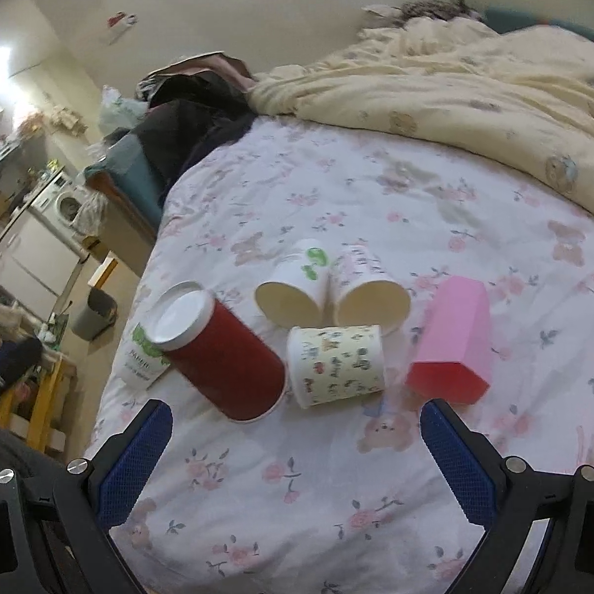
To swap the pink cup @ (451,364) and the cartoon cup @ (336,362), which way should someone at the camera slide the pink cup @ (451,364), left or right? left
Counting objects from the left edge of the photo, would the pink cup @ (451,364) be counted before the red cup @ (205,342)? no
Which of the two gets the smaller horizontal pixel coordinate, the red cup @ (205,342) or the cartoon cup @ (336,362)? the red cup
